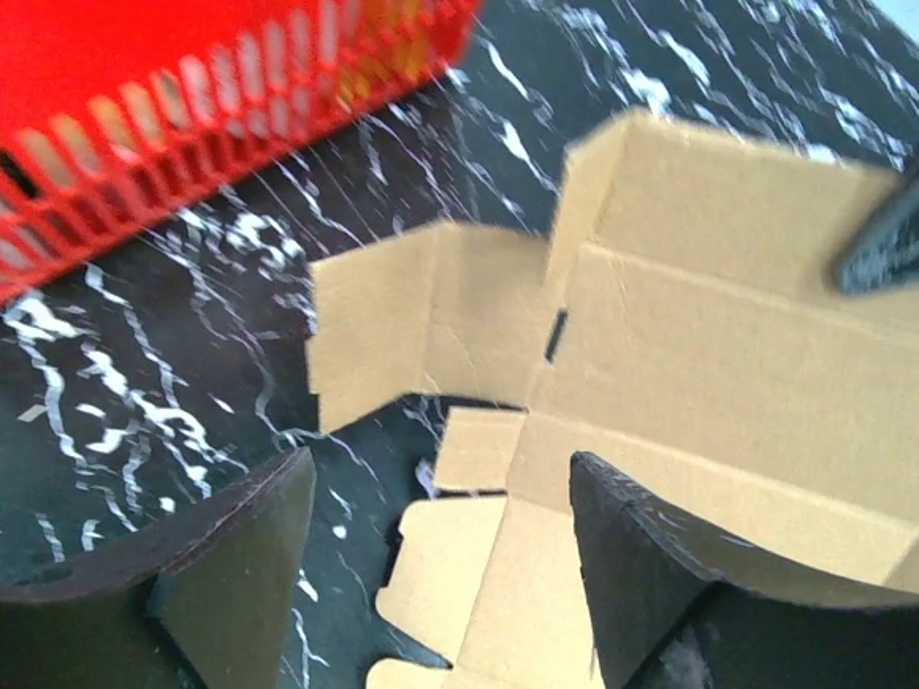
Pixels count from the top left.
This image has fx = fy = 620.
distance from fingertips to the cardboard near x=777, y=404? 157 mm
